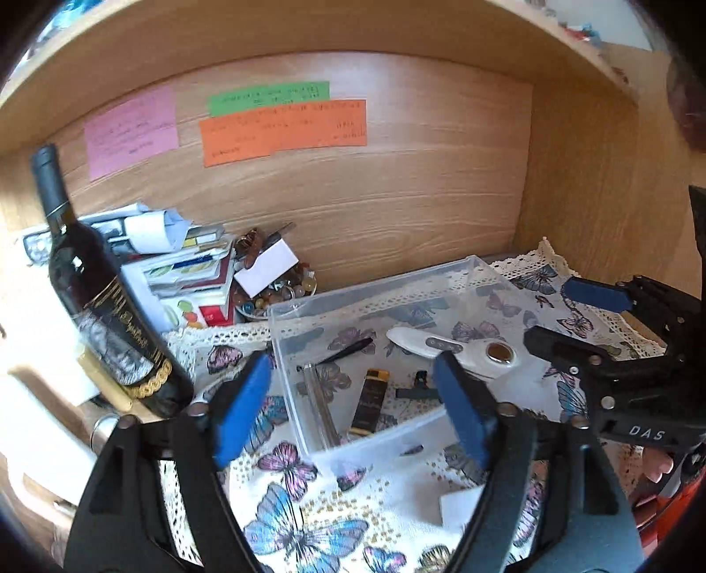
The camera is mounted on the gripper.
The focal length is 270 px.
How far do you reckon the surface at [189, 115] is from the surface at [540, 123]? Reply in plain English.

Straight line: 21.0 inches.

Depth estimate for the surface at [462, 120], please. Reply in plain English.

12.8 inches.

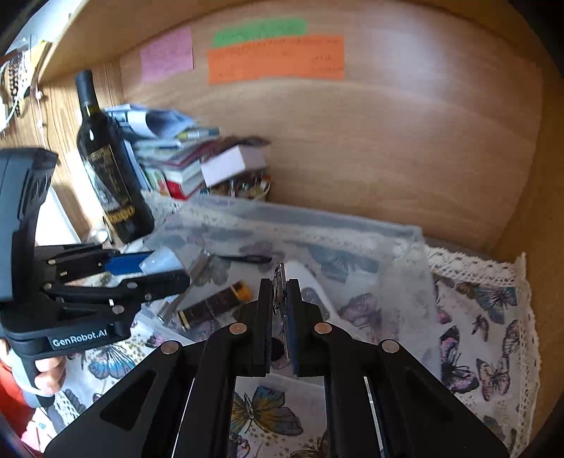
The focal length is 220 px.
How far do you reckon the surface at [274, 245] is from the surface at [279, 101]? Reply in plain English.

Straight line: 7.9 inches.

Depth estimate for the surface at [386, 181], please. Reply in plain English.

11.0 inches.

